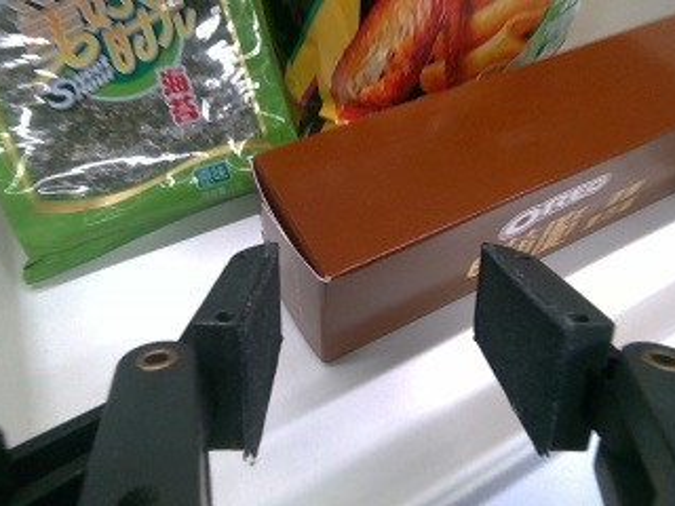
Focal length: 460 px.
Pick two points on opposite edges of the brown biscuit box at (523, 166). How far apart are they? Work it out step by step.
Real size ≈ 6.7 cm
Edges: (481, 81), (562, 245)
Size in the image = √((562 − 481)² + (245 − 81)²) = 183 px
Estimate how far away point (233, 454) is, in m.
0.136
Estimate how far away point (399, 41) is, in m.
0.143
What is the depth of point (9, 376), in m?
0.139
